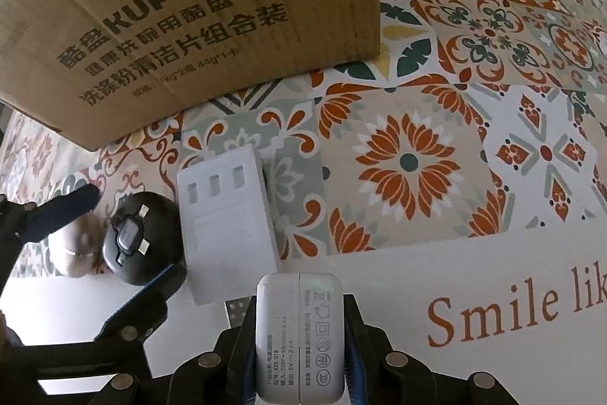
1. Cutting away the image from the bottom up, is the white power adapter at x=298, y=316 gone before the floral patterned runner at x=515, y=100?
yes
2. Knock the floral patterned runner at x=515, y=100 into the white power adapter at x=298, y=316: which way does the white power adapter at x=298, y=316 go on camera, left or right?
left
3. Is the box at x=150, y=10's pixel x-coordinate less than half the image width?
yes
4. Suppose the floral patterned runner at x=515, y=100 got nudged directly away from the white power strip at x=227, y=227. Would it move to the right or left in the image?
right
